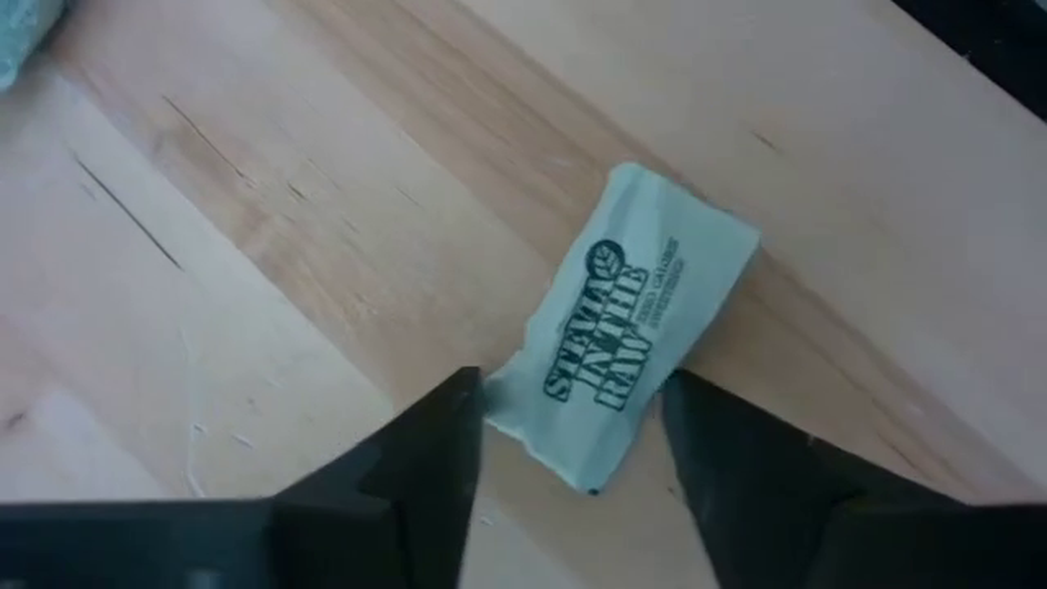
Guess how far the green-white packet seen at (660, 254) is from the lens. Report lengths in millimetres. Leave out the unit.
105
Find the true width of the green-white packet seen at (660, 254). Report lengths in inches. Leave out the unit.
1.1
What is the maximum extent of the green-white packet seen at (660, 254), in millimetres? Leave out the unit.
60
